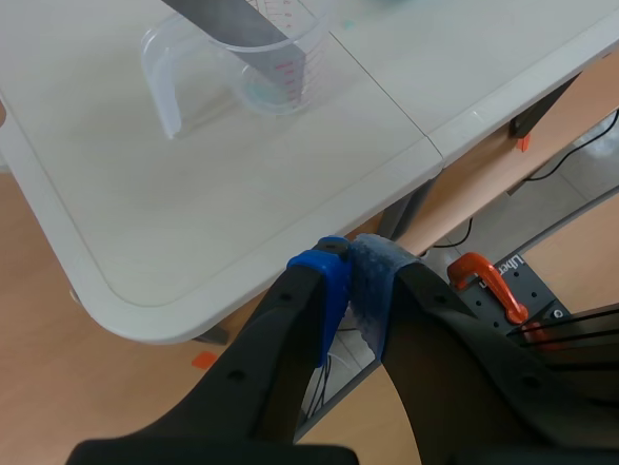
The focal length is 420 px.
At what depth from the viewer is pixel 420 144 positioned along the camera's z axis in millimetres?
321

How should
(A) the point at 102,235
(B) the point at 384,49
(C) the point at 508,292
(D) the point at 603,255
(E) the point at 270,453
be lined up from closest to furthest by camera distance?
(E) the point at 270,453 → (A) the point at 102,235 → (B) the point at 384,49 → (C) the point at 508,292 → (D) the point at 603,255

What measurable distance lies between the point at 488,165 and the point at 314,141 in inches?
13.18

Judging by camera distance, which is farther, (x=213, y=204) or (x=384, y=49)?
(x=384, y=49)

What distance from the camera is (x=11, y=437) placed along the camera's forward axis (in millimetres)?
470

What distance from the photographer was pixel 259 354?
74 mm

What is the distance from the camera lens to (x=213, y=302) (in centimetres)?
28.4

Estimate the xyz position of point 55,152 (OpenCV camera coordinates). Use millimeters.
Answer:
(-198, -62, 323)

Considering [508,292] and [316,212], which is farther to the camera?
[508,292]

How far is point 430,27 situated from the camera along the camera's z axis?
357mm

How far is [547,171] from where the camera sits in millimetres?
1413

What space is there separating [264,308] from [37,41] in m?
0.395

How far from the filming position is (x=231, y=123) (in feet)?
1.085

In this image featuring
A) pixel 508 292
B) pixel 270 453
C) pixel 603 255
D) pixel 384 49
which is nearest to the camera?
pixel 270 453

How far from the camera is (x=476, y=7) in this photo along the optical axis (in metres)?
0.363

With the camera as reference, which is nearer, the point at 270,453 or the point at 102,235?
the point at 270,453

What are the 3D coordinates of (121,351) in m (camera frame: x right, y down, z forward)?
(-0.230, 0.146, 0.502)

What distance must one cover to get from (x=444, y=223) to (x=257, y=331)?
49.2 centimetres

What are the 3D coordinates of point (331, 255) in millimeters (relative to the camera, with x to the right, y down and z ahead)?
(6, 6, 115)

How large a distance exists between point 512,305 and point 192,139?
0.386 meters

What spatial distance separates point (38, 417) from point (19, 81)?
373mm

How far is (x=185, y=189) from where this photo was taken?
31.2 cm

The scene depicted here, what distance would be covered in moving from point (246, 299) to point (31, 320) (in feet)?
1.238
